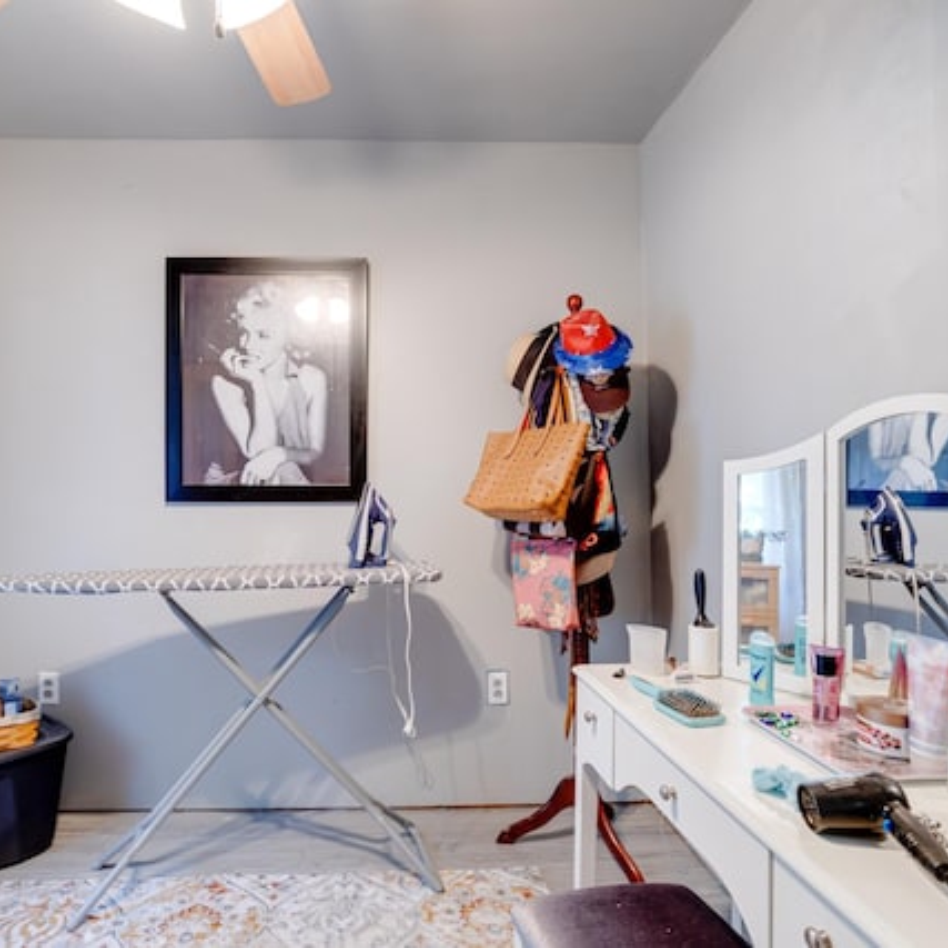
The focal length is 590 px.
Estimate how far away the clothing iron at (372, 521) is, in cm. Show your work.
Opposite edges: (370, 484), (358, 568)
Real size parallel to the image plane ≈ 24.3 cm
Apparent size = √((370 - 358)² + (568 - 484)²) = 85 px
Depth = focal length × real size / apparent size = 590 × 24.3 / 85 = 168.7 cm
